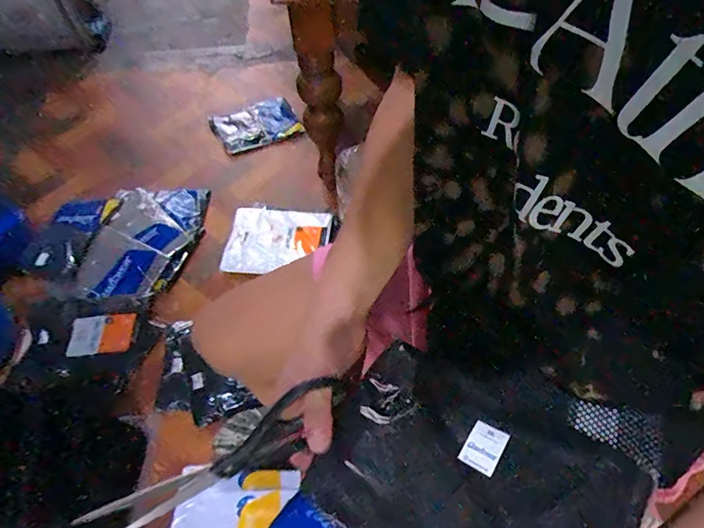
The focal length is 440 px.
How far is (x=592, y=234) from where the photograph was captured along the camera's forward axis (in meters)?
0.25

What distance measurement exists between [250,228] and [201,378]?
1.491 ft

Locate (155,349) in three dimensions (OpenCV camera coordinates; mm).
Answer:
(-467, 208, 1108)

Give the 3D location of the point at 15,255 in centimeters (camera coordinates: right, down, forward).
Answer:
(-88.0, -2.2, 125.4)

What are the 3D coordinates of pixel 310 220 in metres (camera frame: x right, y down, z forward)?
(-0.117, -0.129, 1.321)

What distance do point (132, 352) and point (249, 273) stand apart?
335 millimetres

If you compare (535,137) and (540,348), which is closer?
(535,137)

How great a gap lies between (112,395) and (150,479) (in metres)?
0.20

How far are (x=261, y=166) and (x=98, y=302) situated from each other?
2.151ft

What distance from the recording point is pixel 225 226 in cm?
134.1

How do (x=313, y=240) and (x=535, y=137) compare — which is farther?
(x=313, y=240)

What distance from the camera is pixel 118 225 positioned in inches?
51.86

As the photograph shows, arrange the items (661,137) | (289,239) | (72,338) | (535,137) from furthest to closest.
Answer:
(289,239) → (72,338) → (535,137) → (661,137)

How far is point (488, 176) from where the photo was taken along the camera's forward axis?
12.39 inches

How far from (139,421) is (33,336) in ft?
1.15

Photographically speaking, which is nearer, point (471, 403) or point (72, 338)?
point (471, 403)

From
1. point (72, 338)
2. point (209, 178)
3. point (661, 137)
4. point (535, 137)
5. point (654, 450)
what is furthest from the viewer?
point (209, 178)

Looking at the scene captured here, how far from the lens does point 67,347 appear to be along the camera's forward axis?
1.08m

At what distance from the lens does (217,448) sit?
90.6 centimetres

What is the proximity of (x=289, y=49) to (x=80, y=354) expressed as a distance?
1.50 m

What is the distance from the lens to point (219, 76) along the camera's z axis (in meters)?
1.81

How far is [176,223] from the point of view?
4.452ft

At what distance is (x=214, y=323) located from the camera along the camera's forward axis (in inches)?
22.92
